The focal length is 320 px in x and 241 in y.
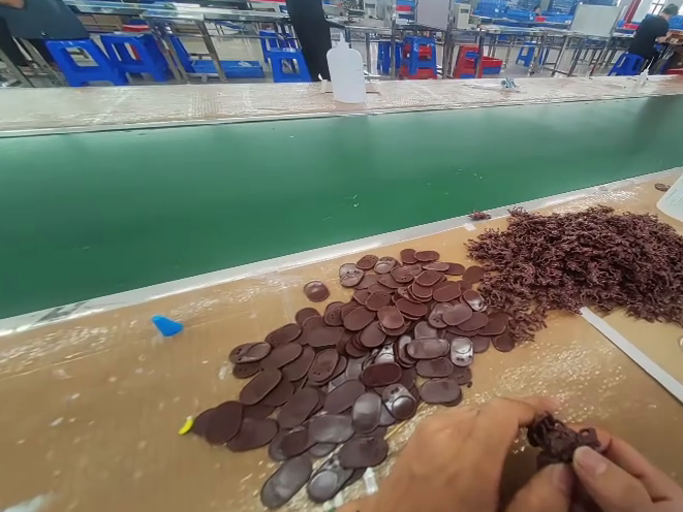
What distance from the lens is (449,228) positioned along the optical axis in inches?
17.84

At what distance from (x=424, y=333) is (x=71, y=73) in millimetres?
4178

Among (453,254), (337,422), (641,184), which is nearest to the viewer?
(337,422)

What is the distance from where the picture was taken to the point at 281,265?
1.483ft

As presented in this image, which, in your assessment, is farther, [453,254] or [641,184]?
[641,184]

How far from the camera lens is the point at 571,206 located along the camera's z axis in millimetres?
451

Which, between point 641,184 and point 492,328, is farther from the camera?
point 641,184

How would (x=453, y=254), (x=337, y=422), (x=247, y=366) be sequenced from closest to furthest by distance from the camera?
1. (x=337, y=422)
2. (x=247, y=366)
3. (x=453, y=254)

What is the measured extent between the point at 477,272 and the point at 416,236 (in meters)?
0.112

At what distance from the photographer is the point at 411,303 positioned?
352 mm

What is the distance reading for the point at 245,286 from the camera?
0.428 metres

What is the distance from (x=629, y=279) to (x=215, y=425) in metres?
0.442

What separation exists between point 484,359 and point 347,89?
0.956 m

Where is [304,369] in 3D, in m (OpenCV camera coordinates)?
(-0.025, 0.130, 0.333)

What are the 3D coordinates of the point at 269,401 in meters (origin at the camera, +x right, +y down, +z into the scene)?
(-0.050, 0.154, 0.325)

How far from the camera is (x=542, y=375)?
0.285m

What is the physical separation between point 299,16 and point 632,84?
2605 millimetres

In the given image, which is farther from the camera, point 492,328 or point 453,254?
point 453,254

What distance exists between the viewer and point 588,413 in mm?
254

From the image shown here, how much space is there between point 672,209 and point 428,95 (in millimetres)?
861

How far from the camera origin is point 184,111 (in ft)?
2.874

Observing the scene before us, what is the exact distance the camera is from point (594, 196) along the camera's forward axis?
471mm

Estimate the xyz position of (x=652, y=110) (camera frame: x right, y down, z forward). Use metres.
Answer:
(1.535, -0.958, 1.113)
